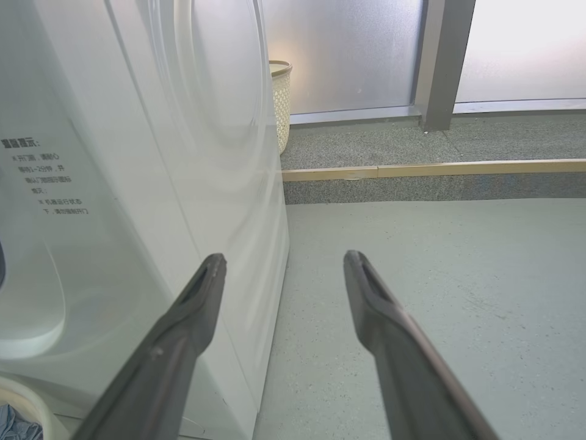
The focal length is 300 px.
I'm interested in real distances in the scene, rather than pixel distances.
What is the distance between pixel (57, 331) and pixel (448, 238), measured point to point?
=> About 0.824 meters apart.
I'd like the distance from the camera to pixel (448, 238).
=> I'd estimate 0.796 meters.
Give an estimate of the distance between pixel (289, 413) and pixel (349, 372).
=> Somewhere around 0.124 meters.
Depth to pixel (289, 413), please.
=> Roughly 0.482 meters.
ok so pixel (262, 366) and pixel (517, 87), which one is further away from the camera in this shot
=> Pixel (517, 87) is further.
What distance separates pixel (403, 61) from pixel (262, 366)?
=> Around 1.059 meters, point to point.
What is the depth value of pixel (57, 331)?
=> That's 0.267 meters.
